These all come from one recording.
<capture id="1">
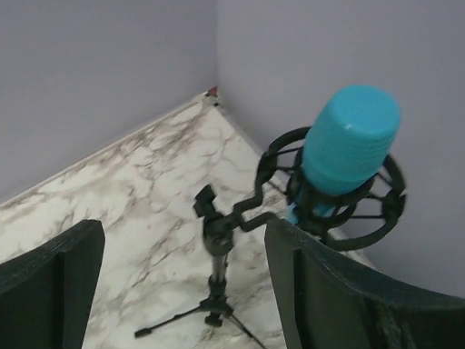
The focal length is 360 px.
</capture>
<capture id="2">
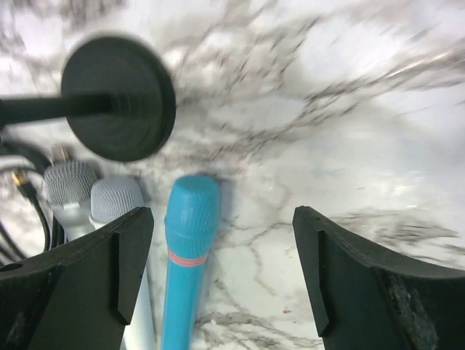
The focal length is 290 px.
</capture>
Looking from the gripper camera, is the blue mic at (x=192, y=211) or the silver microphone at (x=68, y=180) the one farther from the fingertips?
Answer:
silver microphone
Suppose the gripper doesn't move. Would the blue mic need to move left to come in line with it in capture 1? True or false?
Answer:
true
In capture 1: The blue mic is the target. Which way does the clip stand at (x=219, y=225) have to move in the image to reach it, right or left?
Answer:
right
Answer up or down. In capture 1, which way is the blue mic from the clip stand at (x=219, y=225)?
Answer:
up
